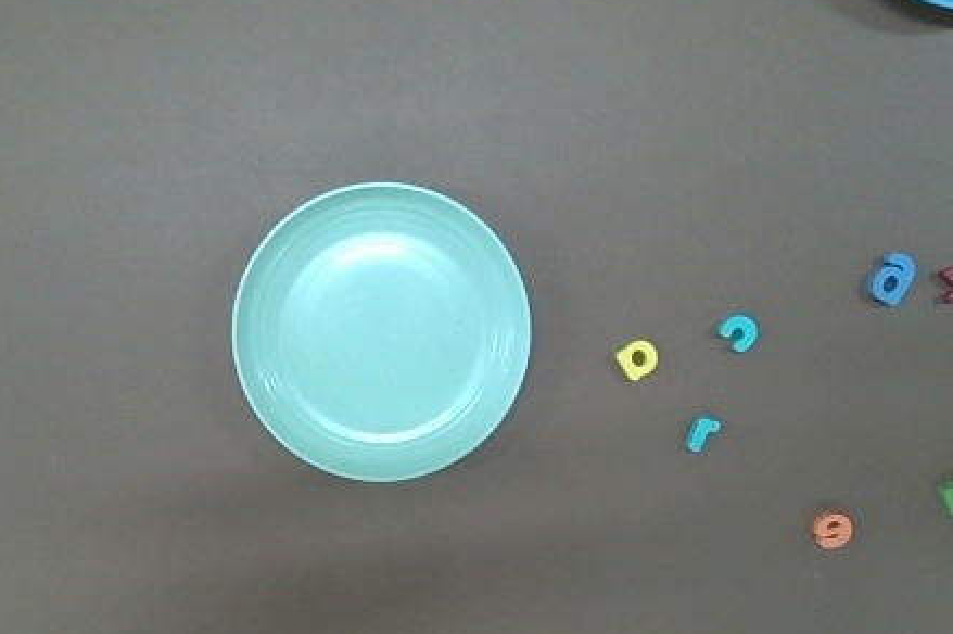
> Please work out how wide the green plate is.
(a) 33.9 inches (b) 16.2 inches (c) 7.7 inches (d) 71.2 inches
c
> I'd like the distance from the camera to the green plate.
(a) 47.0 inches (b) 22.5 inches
b
